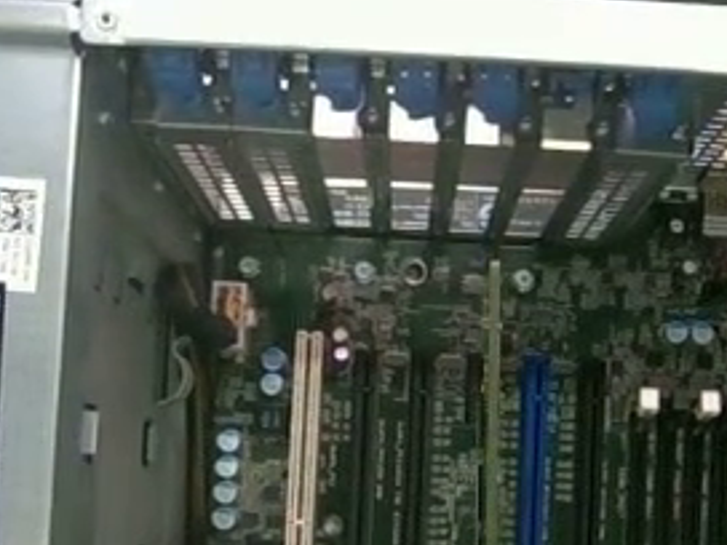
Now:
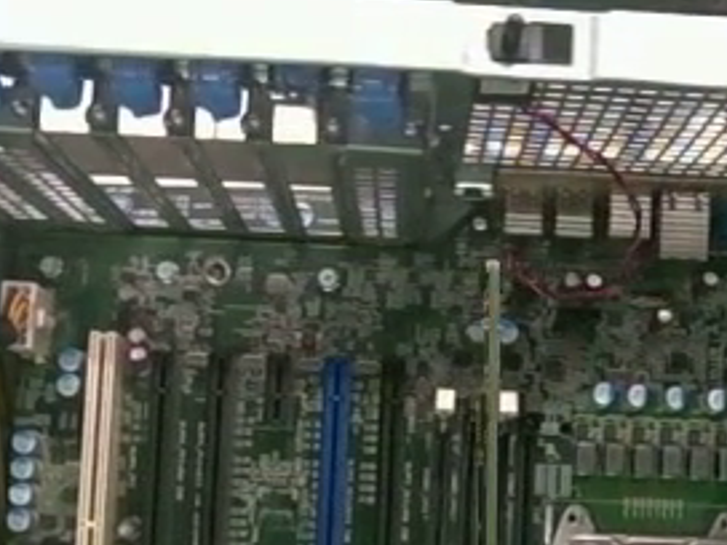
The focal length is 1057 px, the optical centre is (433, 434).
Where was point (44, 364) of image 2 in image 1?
[243, 363]
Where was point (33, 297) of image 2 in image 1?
[243, 297]
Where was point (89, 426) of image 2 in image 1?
[297, 424]
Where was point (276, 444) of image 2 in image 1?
[474, 443]
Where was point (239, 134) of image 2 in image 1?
[508, 138]
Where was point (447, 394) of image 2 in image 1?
[650, 393]
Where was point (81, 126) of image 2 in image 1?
[353, 129]
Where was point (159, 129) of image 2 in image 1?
[430, 133]
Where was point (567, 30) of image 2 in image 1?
out of view
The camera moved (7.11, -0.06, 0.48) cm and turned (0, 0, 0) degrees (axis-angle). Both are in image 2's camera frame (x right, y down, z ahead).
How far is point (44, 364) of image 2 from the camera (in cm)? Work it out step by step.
In image 1: (243, 363)
Lens distortion: small
Corrected for the turn = (243, 363) rotated by (0, 0, 0) degrees = (243, 363)
Shift in x = 243 - 44 = 199 px
Pixels from centre = 243 - 433 = -190 px
Depth = (focal length * move right - pixels from centre * move ahead) / shift = (1057 * 7.11 - (-190) * 0.48) / 199 = (7515.27 - (-91.2)) / 199 = 7606.47 / 199 = 38.2 cm
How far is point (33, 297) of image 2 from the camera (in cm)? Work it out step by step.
In image 1: (243, 297)
Lens distortion: small
Corrected for the turn = (243, 297) rotated by (0, 0, 0) degrees = (243, 297)
Shift in x = 243 - 33 = 210 px
Pixels from centre = 243 - 433 = -190 px
Depth = (focal length * move right - pixels from centre * move ahead) / shift = (1057 * 7.11 - (-190) * 0.48) / 210 = (7515.27 - (-91.2)) / 210 = 7606.47 / 210 = 36.2 cm
